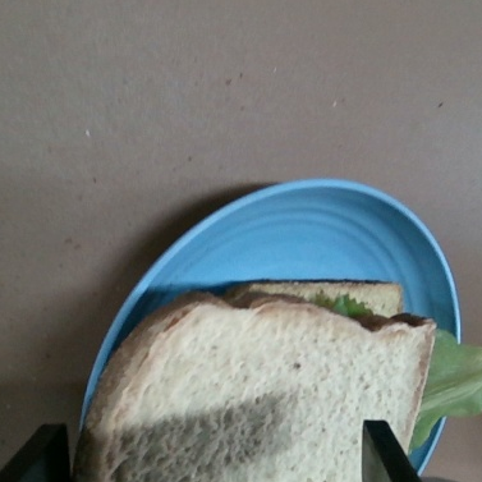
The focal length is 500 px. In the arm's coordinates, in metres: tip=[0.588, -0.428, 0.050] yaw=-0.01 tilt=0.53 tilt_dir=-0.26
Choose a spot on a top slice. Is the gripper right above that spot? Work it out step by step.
Top slice: pixel (247, 432)
Where the gripper would land: (214, 428)
Error right in the picture ≈ 0.012 m
Error up in the picture ≈ -0.006 m
Picture right, in the arm's axes = (cos(yaw), sin(yaw)) = (cos(-0.01), sin(-0.01)) = (1.000, -0.010)
Picture up, in the arm's axes = (-sin(yaw), cos(yaw)) = (0.010, 1.000)
Move = error right × picture right + error up × picture up = 0.012 × (1.000, -0.010) + (-0.006) × (0.010, 1.000) = (0.012, -0.006) m
Target = tip + move = (0.588, -0.428) + (0.012, -0.006) = (0.600, -0.434) m
Length of the move = √(0.012² + (-0.006)²) = 0.013 m
Lined up (within 0.02 m)? 0.013 < 0.02, so yes
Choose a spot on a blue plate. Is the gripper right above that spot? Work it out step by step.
Blue plate: pixel (322, 233)
Where the gripper would land: (214, 428)
Error right in the picture ≈ 0.079 m
Error up in the picture ≈ 0.051 m
Picture right, in the arm's axes = (cos(yaw), sin(yaw)) = (cos(-0.01), sin(-0.01)) = (1.000, -0.010)
Picture up, in the arm's axes = (-sin(yaw), cos(yaw)) = (0.010, 1.000)
Move = error right × picture right + error up × picture up = 0.079 × (1.000, -0.010) + 0.051 × (0.010, 1.000) = (0.080, 0.050) m
Target = tip + move = (0.588, -0.428) + (0.080, 0.050) = (0.668, -0.378) m
Length of the move = √(0.080² + 0.050²) = 0.094 m
Lined up (within 0.02 m)? 0.094 ≥ 0.02, so no
